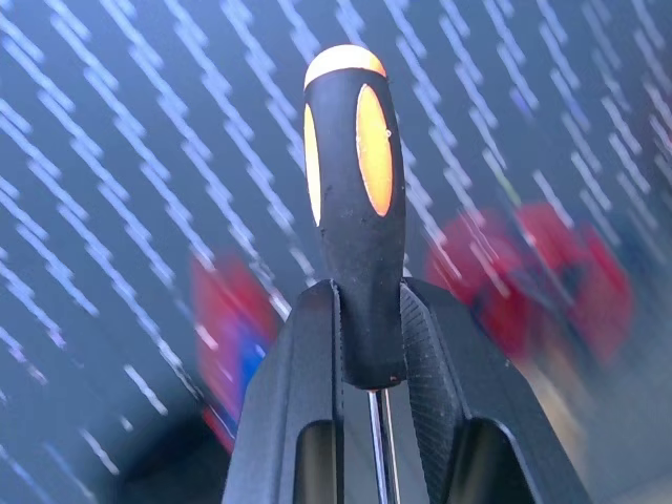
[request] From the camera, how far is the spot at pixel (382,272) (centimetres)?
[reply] 9.3 cm.
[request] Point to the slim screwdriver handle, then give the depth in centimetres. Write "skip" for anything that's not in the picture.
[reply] (356,210), 9.0 cm
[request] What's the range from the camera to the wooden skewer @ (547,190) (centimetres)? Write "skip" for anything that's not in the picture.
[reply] skip
